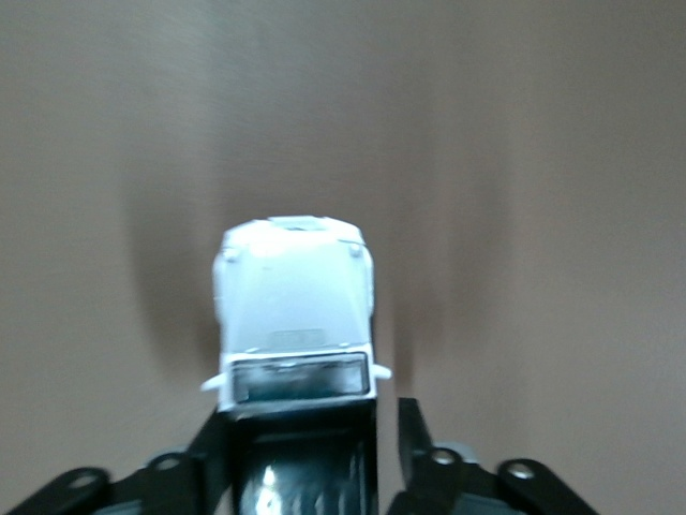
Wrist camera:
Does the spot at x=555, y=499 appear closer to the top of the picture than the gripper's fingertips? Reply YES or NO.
NO.
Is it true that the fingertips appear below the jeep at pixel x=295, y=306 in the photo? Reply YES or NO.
YES.
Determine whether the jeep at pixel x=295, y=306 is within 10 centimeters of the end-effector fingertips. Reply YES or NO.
YES.
